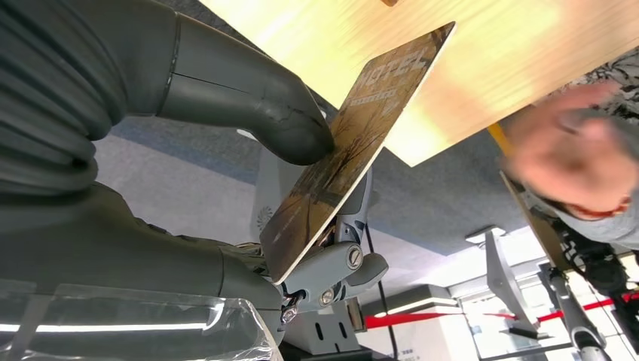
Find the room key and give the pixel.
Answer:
[354,143]

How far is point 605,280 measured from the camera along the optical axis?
1322mm

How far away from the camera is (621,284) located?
1.303 metres

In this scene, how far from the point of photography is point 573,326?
4.778 ft
